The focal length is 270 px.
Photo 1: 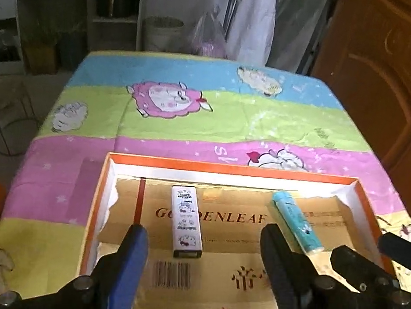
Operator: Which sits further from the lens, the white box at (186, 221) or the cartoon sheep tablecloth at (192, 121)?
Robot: The cartoon sheep tablecloth, by depth.
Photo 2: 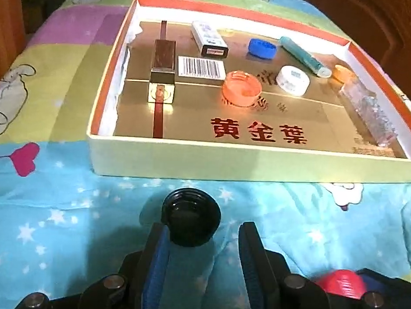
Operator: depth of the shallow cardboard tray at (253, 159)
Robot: Looks like 0.15 m.
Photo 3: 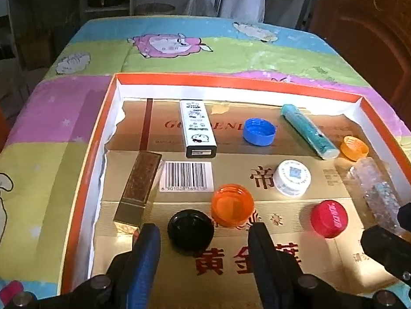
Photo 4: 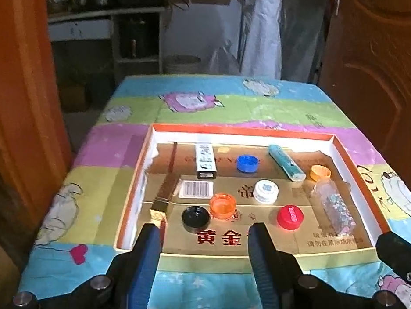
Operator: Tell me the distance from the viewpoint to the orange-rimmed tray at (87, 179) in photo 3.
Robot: 0.17 m or so.
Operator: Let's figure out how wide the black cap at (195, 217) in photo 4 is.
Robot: Probably around 0.03 m.
